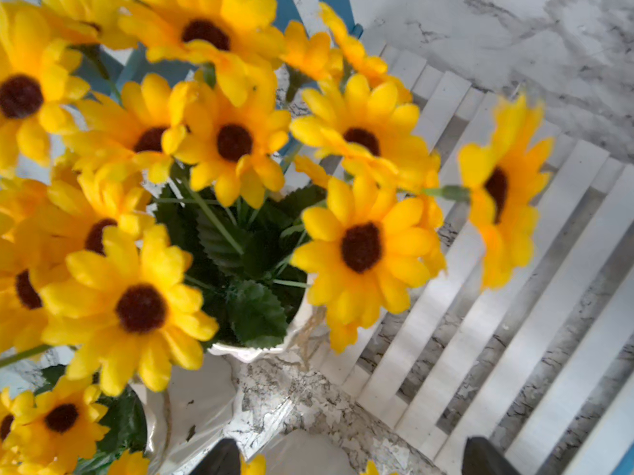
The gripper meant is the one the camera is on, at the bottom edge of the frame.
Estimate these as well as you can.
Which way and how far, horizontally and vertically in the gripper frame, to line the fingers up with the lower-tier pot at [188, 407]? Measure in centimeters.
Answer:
Move 10 centimetres left and 8 centimetres down.
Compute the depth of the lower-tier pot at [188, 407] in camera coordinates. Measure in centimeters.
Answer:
Estimated at 21 centimetres.
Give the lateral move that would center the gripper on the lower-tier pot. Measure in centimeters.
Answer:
That's 10 centimetres left.
